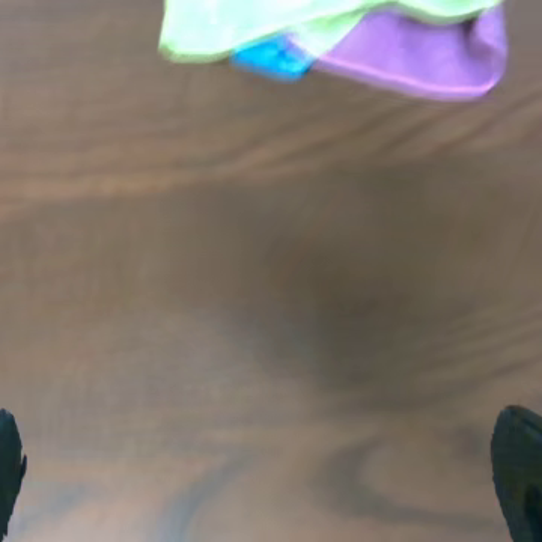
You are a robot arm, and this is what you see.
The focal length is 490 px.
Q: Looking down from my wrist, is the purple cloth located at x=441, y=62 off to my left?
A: No
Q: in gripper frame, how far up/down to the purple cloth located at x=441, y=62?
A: Up: 0.061 m
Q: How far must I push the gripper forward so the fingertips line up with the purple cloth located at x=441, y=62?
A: 0.324 m
